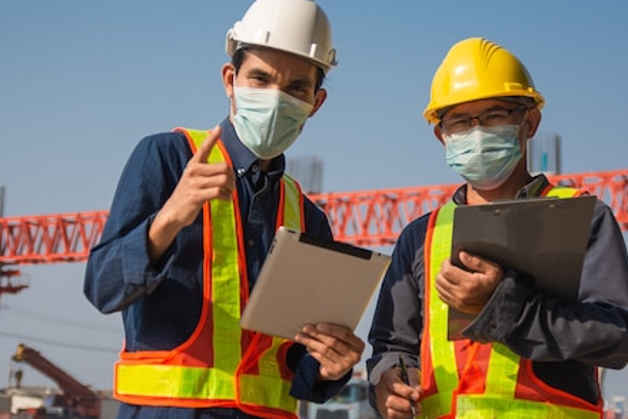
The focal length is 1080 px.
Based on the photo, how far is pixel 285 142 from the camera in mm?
3065

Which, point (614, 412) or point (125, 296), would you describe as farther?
point (614, 412)

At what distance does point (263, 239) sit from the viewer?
298cm

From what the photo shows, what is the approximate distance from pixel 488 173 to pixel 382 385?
0.71m

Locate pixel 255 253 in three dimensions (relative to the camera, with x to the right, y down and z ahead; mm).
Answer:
(-158, 120, 2927)

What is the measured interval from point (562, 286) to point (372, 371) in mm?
686

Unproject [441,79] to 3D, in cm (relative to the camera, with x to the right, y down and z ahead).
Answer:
(40, -41, 339)

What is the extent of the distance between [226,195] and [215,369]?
47 cm

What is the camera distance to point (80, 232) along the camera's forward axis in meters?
58.4

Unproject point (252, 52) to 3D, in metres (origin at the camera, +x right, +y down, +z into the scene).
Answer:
(-0.18, -0.45, 3.08)

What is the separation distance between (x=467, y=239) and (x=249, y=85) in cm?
78

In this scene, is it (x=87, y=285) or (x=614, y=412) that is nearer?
(x=87, y=285)

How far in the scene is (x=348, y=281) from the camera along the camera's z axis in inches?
107

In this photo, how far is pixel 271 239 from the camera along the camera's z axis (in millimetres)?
3003

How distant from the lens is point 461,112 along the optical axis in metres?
3.33

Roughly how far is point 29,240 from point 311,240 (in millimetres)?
58321

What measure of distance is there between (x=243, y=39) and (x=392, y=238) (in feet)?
169

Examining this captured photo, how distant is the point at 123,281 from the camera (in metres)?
2.64

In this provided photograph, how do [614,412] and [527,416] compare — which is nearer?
[527,416]

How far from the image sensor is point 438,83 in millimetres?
3394

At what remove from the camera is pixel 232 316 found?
110 inches
